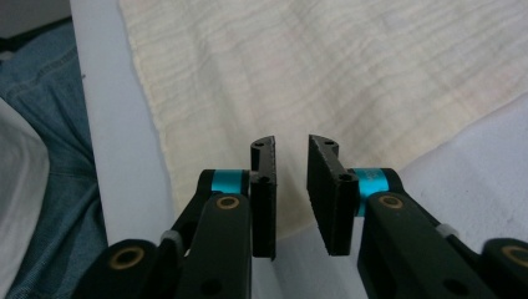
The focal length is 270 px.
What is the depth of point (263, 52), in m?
0.160
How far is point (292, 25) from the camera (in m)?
0.166
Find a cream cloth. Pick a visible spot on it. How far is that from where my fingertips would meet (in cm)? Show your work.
Where the fingertips would meet: at (285, 165), depth ≈ 11.2 cm
Cream cloth: at (372, 74), depth ≈ 14.2 cm
Forward = object depth − fingertip depth = 14.2 − 11.2 = 3.0 cm
Right of the fingertips ≈ 4.9 cm
Down from the fingertips ≈ -4.6 cm
Straight-line distance = √(forward² + right² + down²) = √(3.0² + 4.9² + (-4.6)²) = 7.4 cm
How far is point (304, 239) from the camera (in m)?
0.112
